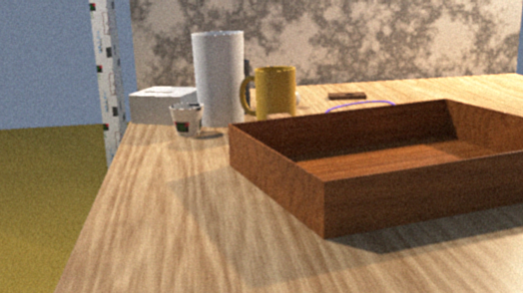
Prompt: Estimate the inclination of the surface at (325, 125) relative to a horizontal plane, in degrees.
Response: 90 deg

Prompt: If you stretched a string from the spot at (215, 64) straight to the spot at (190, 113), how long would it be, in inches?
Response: 4 in

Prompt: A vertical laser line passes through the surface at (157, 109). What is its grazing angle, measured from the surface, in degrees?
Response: 0 deg

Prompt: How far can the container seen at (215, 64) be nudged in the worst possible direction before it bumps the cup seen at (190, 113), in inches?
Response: 1 in

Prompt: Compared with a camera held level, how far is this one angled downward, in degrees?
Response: 15 deg

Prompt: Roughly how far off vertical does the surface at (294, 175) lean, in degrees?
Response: 0 deg

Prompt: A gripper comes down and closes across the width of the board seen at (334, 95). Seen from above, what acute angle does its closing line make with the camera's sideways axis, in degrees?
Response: 88 deg

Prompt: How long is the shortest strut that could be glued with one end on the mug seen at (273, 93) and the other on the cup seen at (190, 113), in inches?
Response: 3 in

